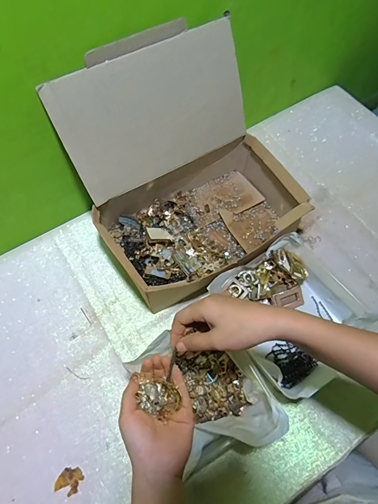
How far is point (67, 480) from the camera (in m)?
0.465
